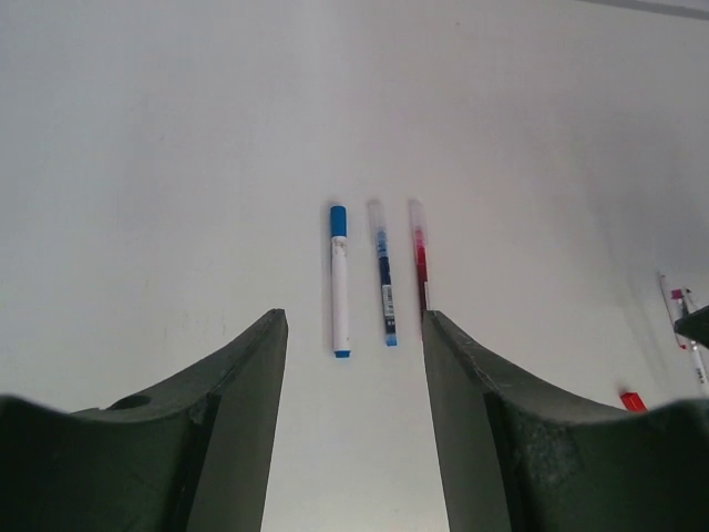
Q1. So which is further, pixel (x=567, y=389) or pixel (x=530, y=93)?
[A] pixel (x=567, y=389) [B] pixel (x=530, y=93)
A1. [B] pixel (x=530, y=93)

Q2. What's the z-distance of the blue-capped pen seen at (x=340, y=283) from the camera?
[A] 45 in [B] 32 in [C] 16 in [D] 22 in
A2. [C] 16 in

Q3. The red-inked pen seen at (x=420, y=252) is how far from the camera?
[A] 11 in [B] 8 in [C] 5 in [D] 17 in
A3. [D] 17 in

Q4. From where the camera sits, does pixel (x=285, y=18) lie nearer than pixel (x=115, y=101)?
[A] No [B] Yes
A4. [A] No

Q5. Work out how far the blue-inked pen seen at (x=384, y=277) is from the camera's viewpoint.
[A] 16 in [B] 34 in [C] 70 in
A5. [A] 16 in

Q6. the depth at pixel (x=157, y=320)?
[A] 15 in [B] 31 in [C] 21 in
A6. [A] 15 in

